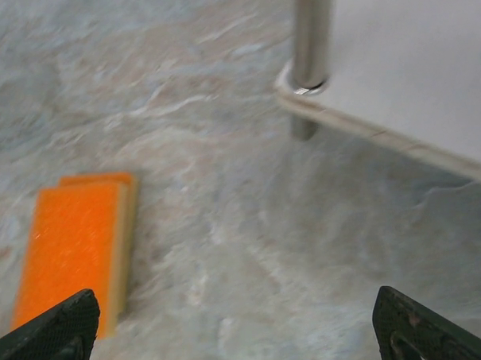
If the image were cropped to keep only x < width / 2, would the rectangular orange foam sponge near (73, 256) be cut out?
No.
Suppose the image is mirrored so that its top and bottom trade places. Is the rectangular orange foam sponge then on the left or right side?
Left.
